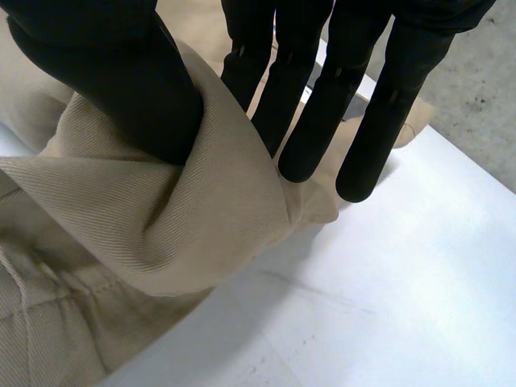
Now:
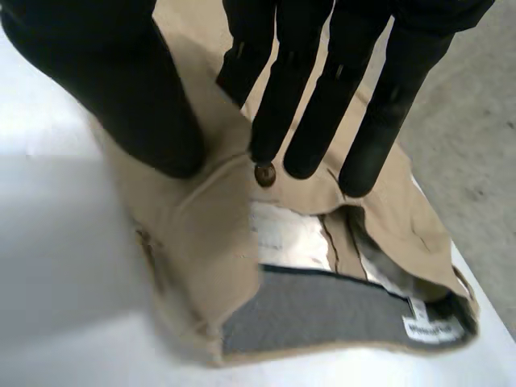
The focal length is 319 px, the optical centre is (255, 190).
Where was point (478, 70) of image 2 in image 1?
out of view
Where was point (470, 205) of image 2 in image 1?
[476, 117]
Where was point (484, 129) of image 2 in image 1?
[465, 35]
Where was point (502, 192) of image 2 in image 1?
[505, 92]
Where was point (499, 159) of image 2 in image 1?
[491, 60]
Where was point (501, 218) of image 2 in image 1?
[513, 119]
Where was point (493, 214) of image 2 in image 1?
[502, 117]
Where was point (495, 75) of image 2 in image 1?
out of view
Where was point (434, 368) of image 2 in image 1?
[479, 297]
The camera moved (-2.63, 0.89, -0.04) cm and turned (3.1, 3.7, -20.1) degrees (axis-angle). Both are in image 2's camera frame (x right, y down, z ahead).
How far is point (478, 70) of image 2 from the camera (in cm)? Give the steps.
In image 1: out of view, so can't triangulate
Estimated depth ≈ 54.4 cm
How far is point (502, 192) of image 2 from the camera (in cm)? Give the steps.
In image 1: (505, 92)
Lens distortion: small
With the camera's turn undone = (505, 92) rotated by (-3.1, -3.7, 20.1) degrees = (486, 197)
Disparity in x = 486 - 502 = -16 px
Pixels from centre = 486 - 255 = 231 px
Depth = (focal length * move right - pixels from centre * move ahead) / disparity = (319 * (-2.63) - 231 * (-0.04)) / (-16) = (-838.97 - (-9.24)) / (-16) = -829.73 / (-16) = 51.9 cm
